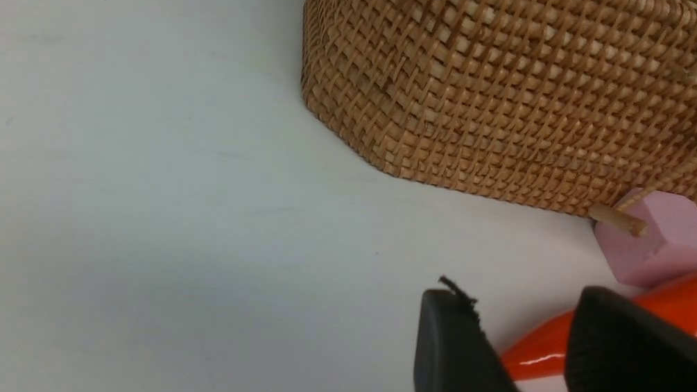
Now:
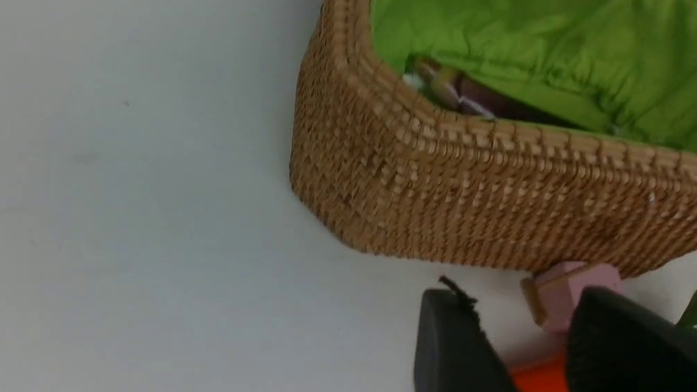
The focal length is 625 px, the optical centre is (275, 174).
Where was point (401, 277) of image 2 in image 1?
[440, 211]
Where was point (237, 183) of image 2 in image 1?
[237, 91]
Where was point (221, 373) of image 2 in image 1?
[226, 280]
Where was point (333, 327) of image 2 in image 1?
[368, 246]
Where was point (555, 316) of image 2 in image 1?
[632, 253]
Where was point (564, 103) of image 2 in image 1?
hidden
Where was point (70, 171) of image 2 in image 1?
[27, 48]
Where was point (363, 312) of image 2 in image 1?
[403, 234]
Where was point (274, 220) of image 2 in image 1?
[284, 131]
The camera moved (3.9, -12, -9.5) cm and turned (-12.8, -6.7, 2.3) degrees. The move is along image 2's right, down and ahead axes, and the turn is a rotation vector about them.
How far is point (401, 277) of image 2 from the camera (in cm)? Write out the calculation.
Match in image 1: (440, 211)
Lens distortion: small
With the camera's turn undone = (440, 211) rotated by (12.8, 6.7, -2.3) degrees = (523, 60)
Parallax in y = 60 - 277 = -217 px
Pixels from centre = 60 - 174 = -114 px
Depth = (focal length · move down - pixels from centre · move ahead) / parallax = (625 · (-12) - (-114) · (-9.5)) / (-217) = (-7500 - 1083) / (-217) = -8583 / (-217) = 39.6 cm
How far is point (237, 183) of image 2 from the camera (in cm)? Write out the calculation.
Match in image 1: (237, 91)
Lens distortion: small
With the camera's turn undone = (237, 91) rotated by (12.8, 6.7, -2.3) degrees = (304, -58)
Parallax in y = -58 - 183 = -241 px
Pixels from centre = -58 - 174 = -232 px
Depth = (focal length · move down - pixels from centre · move ahead) / parallax = (625 · (-12) - (-232) · (-9.5)) / (-241) = (-7500 - 2204) / (-241) = -9704 / (-241) = 40.3 cm
